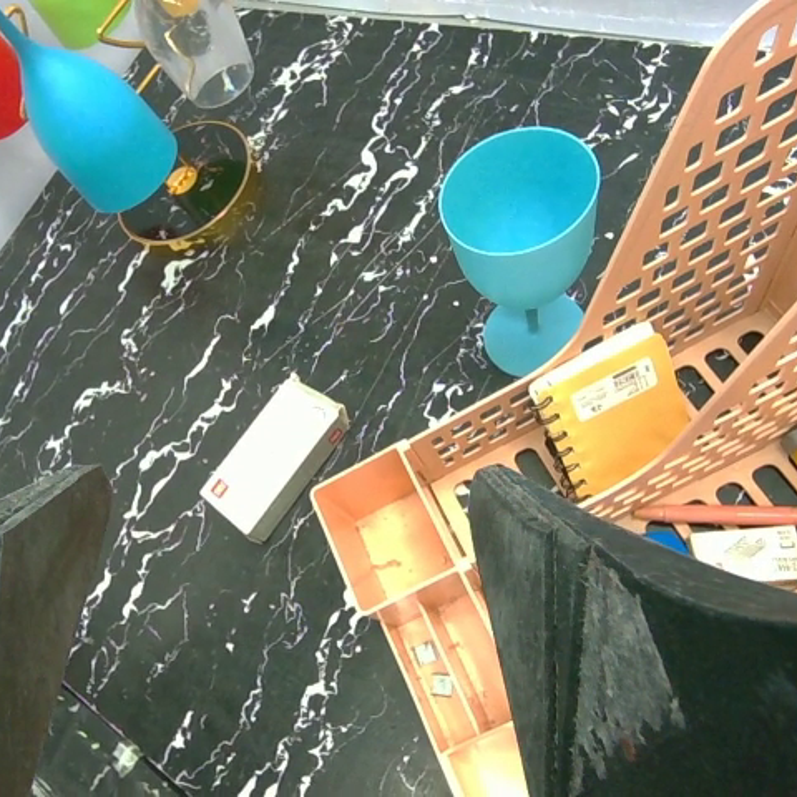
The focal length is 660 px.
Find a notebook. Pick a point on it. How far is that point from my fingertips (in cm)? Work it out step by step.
Where the fingertips would meet: pixel (282, 478), depth ≈ 14.9 cm
Notebook: pixel (610, 407), depth ≈ 38.5 cm
Forward = object depth - fingertip depth = 38.5 - 14.9 = 23.6 cm
Right of the fingertips ≈ 18.1 cm
Down from the fingertips ≈ -1.5 cm
Straight-line distance = sqrt(forward^2 + right^2 + down^2) = sqrt(23.6^2 + 18.1^2 + (-1.5)^2) = 29.8 cm
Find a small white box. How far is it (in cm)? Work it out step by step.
Position in the image: (296, 430)
Opposite edges: (229, 520), (321, 396)
Size in the image = sqrt((321 - 229)^2 + (520 - 396)^2) = 154 px
Real size ≈ 11.4 cm
Depth = focal length * real size / size in the image = 660 * 11.4 / 154 = 48.9 cm
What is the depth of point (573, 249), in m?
0.34
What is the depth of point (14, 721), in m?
0.10
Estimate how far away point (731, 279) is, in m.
0.38
